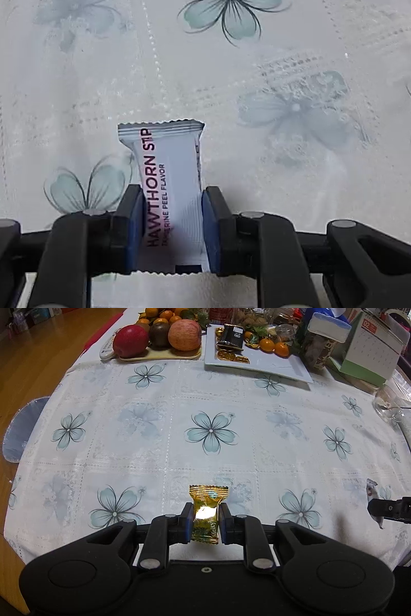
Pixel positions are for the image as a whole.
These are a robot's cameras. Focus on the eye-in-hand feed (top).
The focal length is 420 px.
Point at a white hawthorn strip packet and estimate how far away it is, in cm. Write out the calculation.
Pixel: (168, 168)
Endpoints: (160, 122), (166, 272)
Size in the image = √((166 − 160)² + (272 − 122)²) = 150 px
True size ≈ 4.9 cm
Depth = focal length × true size / size in the image = 420 × 4.9 / 150 = 13.7 cm
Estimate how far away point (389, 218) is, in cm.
22.0
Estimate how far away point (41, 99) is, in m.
0.300
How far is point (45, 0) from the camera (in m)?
0.335
